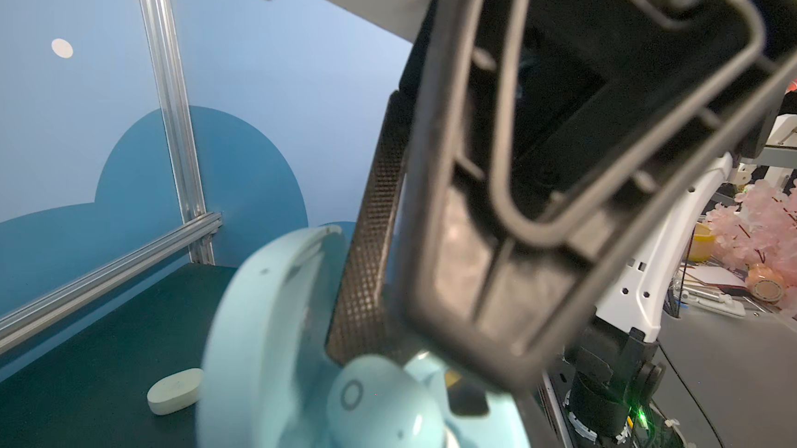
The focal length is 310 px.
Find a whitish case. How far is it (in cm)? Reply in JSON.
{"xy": [174, 391], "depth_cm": 38.6}
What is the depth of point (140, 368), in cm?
44.3
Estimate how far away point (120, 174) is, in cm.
54.4
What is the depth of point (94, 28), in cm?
48.7
